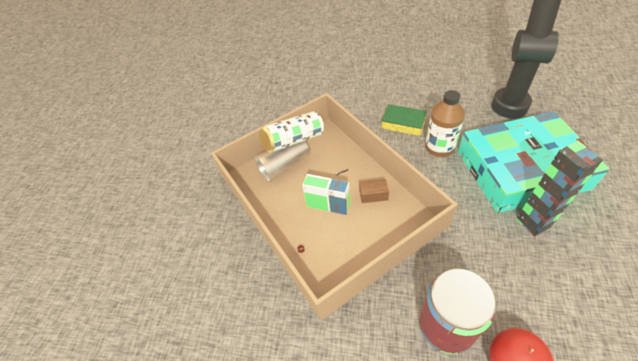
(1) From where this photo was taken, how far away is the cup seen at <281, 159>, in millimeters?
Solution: 774 mm
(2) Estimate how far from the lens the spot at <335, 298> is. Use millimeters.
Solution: 587 mm
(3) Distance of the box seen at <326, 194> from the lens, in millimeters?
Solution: 700 mm
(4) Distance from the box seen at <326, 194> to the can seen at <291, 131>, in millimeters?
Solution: 148 mm
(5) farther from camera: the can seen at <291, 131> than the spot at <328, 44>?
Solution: no
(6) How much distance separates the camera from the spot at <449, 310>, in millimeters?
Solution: 487 mm
